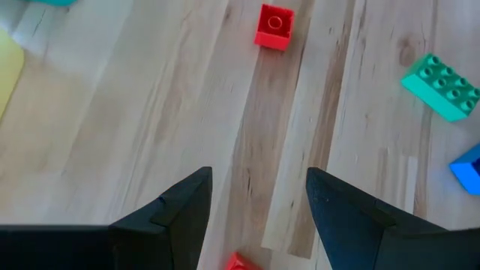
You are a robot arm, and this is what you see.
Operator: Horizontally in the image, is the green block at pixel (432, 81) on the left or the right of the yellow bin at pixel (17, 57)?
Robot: right
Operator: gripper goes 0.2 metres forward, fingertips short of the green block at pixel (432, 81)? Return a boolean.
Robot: false
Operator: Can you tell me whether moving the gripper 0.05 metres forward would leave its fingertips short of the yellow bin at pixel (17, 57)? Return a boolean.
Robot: true
